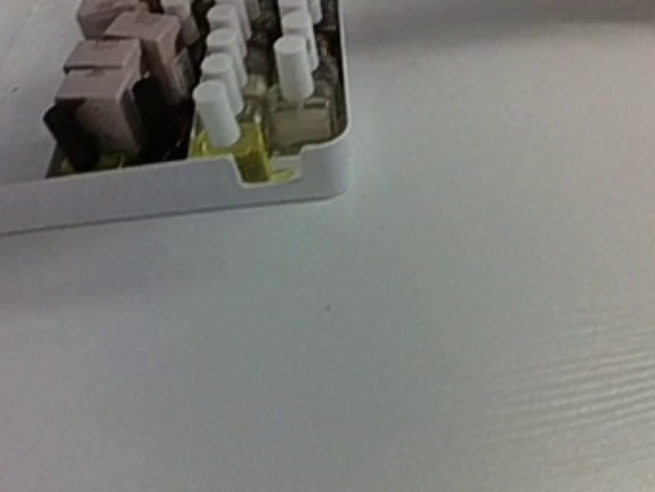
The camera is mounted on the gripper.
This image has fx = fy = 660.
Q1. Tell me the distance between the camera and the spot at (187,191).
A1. 32.5 cm.

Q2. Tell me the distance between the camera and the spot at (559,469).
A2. 23.7 cm.

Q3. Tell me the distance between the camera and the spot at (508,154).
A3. 34.1 cm.

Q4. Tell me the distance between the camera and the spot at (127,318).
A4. 30.3 cm.

